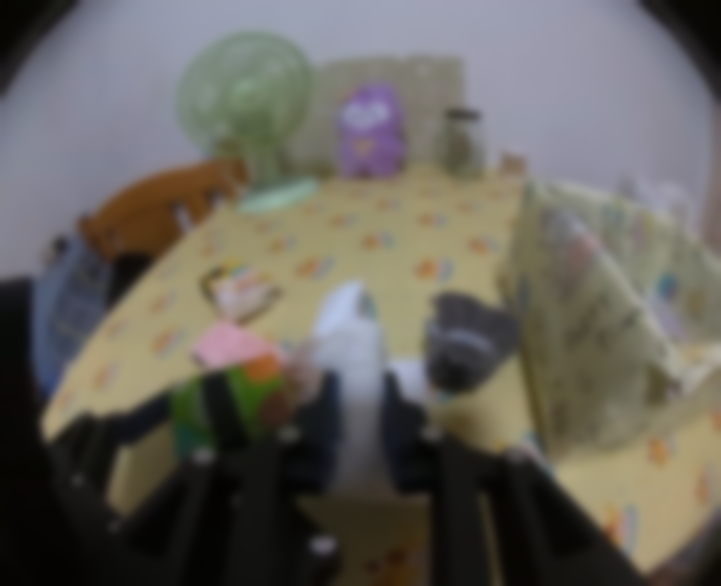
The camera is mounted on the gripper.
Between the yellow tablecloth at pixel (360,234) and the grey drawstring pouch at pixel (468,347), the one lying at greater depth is the yellow tablecloth.
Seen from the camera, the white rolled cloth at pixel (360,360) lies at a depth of 113 mm.
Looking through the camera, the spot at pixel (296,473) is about 63 mm away.
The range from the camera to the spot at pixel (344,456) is 88 mm.
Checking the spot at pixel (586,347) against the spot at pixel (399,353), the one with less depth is the spot at pixel (586,347).
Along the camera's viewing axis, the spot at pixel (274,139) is 379 mm out.
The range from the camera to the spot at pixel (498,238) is 287 mm.
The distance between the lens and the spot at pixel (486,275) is 238 mm.
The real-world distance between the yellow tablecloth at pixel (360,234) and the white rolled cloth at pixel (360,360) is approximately 238 mm.
